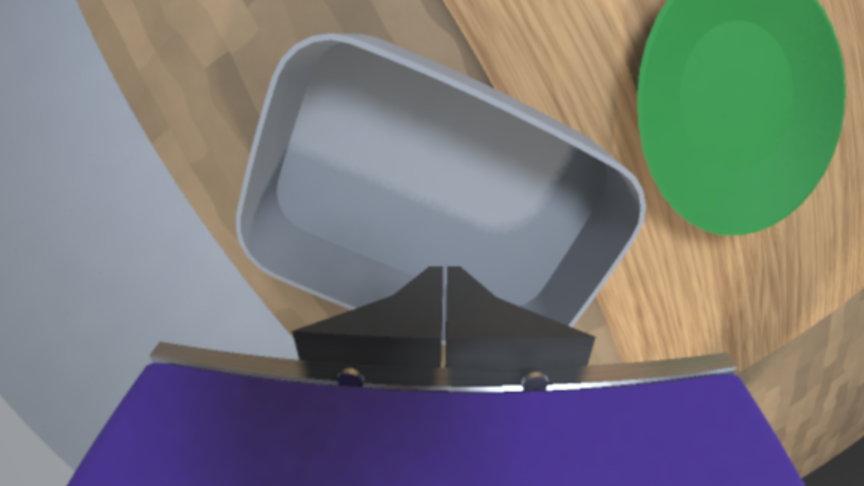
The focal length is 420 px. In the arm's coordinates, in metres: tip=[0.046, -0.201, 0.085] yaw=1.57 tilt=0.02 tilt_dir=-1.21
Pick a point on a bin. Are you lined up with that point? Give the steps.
Bin: at (426, 184)
Going straight down, the gripper lands at: (449, 169)
Offset right in the image ≈ -0.013 m
Offset up in the image ≈ -0.008 m
Image right, in the arm's axes = (cos(yaw), sin(yaw)) = (cos(1.57), sin(1.57)) = (0.001, 1.000)
Image up, in the arm's axes = (-sin(yaw), cos(yaw)) = (-1.000, 0.001)
Move = offset right × image right + offset up × image up = -0.013 × (0.001, 1.000) + (-0.008) × (-1.000, 0.001) = (0.008, -0.013) m
New position = tip + move = (0.046, -0.201) + (0.008, -0.013) = (0.054, -0.214) m
Length of the move = √(0.008² + (-0.013)²) = 0.015 m
Lined up (within 0.02 m)? 0.015 < 0.02, so yes
